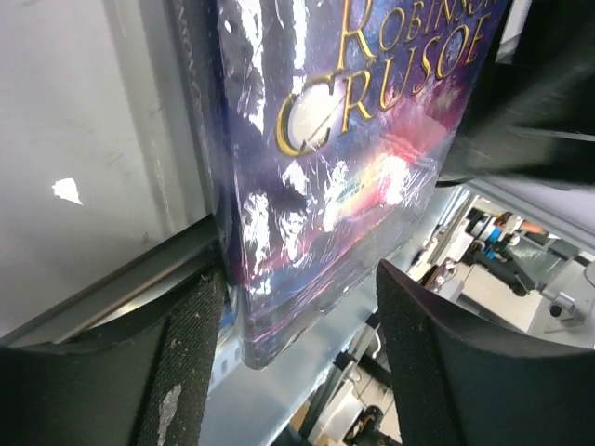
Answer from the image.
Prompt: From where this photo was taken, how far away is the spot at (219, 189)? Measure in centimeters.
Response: The camera is 11.2 centimeters from the spot at (219, 189).

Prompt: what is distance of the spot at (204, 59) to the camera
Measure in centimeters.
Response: Looks like 8.2 centimeters.

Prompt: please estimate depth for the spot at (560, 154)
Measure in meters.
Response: That's 0.173 meters.

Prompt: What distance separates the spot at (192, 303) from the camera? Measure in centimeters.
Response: The depth is 10.9 centimeters.

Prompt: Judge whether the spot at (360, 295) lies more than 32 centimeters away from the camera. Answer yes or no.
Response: Yes.

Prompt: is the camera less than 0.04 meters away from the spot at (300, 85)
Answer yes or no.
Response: No.

